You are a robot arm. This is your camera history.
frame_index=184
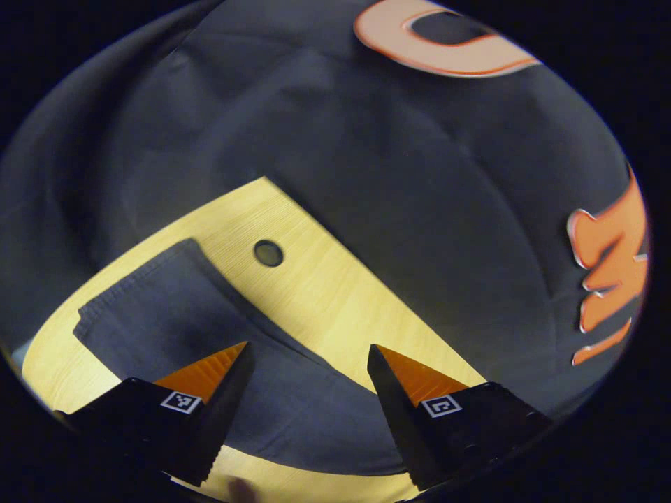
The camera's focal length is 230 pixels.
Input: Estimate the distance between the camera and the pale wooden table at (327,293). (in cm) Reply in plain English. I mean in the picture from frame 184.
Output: From where the picture was taken, the pale wooden table at (327,293) is about 40.3 cm away.
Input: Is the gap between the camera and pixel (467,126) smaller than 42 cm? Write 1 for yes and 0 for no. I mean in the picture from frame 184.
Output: 1
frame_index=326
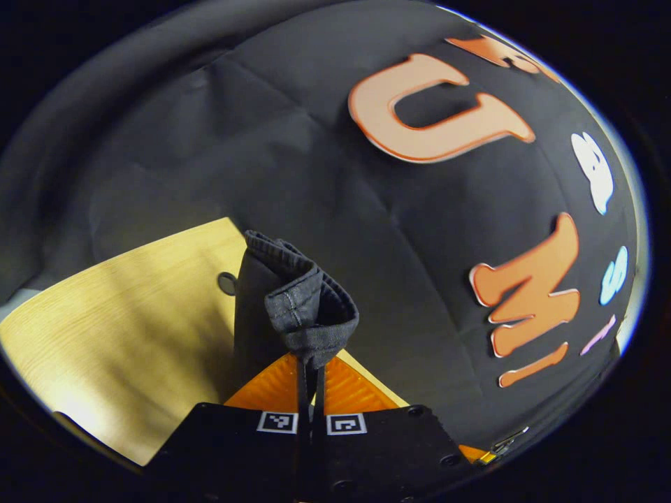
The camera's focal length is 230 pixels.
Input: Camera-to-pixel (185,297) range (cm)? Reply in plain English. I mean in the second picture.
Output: The depth at pixel (185,297) is 30.1 cm.
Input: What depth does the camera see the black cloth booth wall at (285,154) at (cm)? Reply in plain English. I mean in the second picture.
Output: The estimated depth of the black cloth booth wall at (285,154) from the camera is 44.0 cm.
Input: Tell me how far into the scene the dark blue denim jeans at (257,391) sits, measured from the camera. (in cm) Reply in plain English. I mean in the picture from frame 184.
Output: The camera sees the dark blue denim jeans at (257,391) at a depth of 22.5 cm.
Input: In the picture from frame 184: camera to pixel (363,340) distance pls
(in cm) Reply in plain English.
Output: The camera is separated from pixel (363,340) by 38.7 cm.
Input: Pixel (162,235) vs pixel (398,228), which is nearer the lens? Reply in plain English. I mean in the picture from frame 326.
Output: Looking at pixel (162,235) and pixel (398,228), what sits nearer the lens is pixel (398,228).
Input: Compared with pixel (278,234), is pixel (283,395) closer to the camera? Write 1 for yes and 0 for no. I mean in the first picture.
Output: 1
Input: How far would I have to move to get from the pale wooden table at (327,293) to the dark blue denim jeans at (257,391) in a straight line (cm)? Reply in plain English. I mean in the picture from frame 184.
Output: The direct distance between the pale wooden table at (327,293) and the dark blue denim jeans at (257,391) works out to 23.0 cm.
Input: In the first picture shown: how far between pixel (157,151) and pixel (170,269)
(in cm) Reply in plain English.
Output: Measured in 3D, the distance from pixel (157,151) to pixel (170,269) is 38.6 cm.
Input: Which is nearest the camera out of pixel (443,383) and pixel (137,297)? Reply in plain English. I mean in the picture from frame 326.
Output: Of pixel (443,383) and pixel (137,297), nearest the camera position is pixel (137,297).
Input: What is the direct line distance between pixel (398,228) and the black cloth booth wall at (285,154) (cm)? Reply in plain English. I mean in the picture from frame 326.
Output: The Euclidean distance from pixel (398,228) to the black cloth booth wall at (285,154) measures 29.9 cm.
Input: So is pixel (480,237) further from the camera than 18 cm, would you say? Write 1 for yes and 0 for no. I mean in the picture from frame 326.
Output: 1
